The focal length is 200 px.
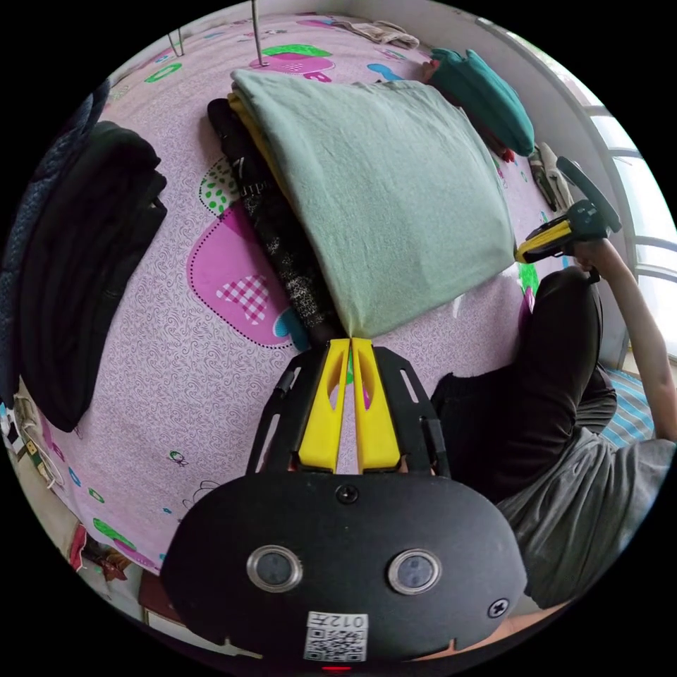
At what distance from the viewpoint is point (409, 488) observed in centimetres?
4.7

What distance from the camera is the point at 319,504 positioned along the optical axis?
0.04 meters

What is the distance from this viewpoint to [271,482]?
4.8 centimetres

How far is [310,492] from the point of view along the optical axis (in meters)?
0.05

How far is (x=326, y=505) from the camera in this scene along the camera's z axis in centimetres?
4.4

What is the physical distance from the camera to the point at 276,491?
0.151ft
